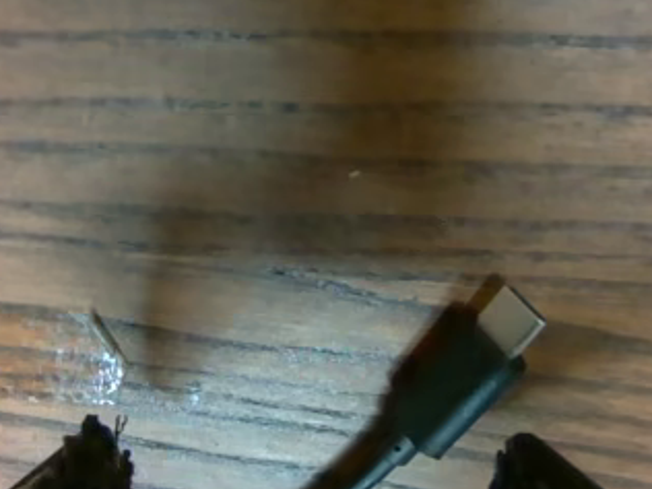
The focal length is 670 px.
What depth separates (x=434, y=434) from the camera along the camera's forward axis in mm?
107

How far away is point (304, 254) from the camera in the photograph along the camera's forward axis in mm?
99

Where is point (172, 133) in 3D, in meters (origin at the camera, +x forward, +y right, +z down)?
(0.092, -0.021, -0.016)

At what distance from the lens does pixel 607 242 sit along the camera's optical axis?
3.80 inches

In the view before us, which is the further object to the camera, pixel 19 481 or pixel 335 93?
pixel 19 481

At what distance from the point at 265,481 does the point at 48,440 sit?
3.8 cm

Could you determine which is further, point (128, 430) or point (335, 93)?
point (128, 430)

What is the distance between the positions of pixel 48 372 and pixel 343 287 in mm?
51

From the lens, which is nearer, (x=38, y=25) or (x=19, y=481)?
(x=38, y=25)

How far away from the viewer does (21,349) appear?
0.353 ft

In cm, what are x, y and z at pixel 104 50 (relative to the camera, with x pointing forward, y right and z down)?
(8.8, -3.0, -2.6)

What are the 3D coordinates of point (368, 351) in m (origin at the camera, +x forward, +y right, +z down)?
(0.105, 0.007, 0.017)

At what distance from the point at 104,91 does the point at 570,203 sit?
0.219 feet

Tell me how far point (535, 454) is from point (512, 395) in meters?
0.022

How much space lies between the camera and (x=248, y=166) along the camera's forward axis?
0.094m

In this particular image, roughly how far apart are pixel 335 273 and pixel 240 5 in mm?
40

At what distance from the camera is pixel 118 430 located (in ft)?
0.372

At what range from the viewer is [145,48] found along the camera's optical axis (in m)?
0.088

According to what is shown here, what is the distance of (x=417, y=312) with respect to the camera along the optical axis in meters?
0.102

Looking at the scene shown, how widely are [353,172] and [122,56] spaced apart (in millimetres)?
35

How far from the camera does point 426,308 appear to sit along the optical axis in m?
0.102
